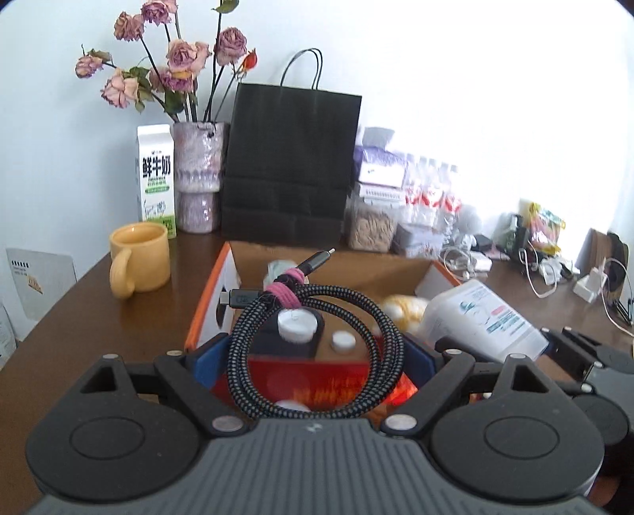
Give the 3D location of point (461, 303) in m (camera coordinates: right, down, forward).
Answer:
(0.102, 0.027, 0.188)

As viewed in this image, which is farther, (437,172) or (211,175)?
(437,172)

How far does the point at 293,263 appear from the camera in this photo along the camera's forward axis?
40.8cm

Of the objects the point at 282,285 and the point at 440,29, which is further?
the point at 440,29

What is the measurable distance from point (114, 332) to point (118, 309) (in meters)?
0.05

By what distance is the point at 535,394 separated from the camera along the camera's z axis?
0.187 ft

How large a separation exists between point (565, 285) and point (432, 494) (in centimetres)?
95.0

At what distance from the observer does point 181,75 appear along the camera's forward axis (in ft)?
1.27

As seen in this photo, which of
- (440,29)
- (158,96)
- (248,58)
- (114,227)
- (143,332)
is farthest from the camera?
(114,227)

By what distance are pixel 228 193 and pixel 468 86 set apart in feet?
2.17

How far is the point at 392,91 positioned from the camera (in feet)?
1.97

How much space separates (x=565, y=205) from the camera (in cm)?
74.5

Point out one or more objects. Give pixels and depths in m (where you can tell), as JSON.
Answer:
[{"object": "coiled braided cable", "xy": [317, 353]}, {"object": "plush toy", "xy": [404, 309], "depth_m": 0.319}, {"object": "white wall", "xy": [495, 119], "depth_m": 0.632}, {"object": "water bottles", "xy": [430, 198]}]

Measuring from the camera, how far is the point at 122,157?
2.009 ft

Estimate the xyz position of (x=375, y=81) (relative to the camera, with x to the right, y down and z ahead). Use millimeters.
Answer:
(143, -430, 589)

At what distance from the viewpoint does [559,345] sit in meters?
0.15

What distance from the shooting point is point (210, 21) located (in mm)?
489

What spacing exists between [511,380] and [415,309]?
26.2 centimetres
